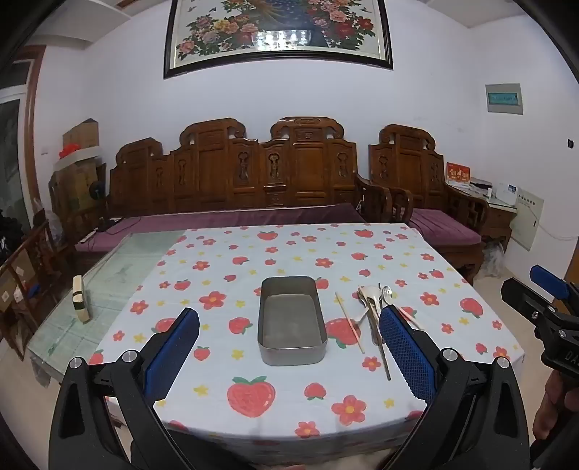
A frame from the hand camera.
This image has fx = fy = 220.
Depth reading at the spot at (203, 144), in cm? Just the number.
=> 144
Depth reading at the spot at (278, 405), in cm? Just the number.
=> 29
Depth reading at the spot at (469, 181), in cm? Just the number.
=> 142
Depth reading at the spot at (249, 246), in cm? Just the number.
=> 78
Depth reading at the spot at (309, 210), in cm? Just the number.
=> 143
